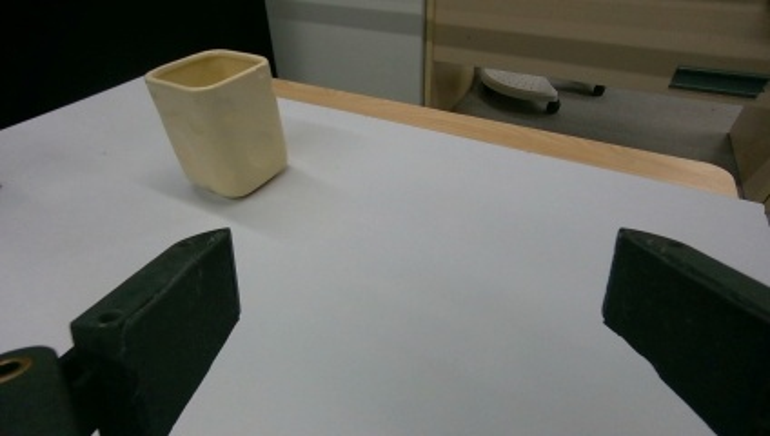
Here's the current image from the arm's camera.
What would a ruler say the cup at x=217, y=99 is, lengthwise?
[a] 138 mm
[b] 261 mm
[a] 138 mm
